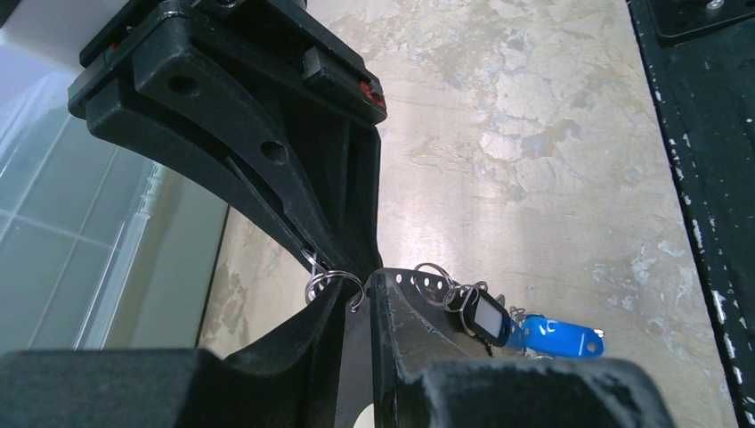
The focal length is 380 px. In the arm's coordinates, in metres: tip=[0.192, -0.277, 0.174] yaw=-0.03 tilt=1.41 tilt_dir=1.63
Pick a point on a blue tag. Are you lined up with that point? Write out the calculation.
Blue tag: pixel (556, 338)
Spot straight below the gripper: (370, 284)
Gap right in the image ~ 0.049 m
Gap up in the image ~ 0.002 m
Image right, in the arm's axes = (cos(yaw), sin(yaw)) = (cos(-0.03), sin(-0.03)) = (1.000, -0.030)
Image up, in the arm's axes = (-sin(yaw), cos(yaw)) = (0.030, 1.000)
Move = gap right * image right + gap up * image up = 0.049 * (1.000, -0.030) + 0.002 * (0.030, 1.000) = (0.049, 0.001) m
New position = tip + move = (0.192, -0.277) + (0.049, 0.001) = (0.241, -0.276) m
Length of the move = sqrt(0.049**2 + 0.001**2) = 0.049 m
Lined up (within 0.02 m)? 0.049 >= 0.02, so no
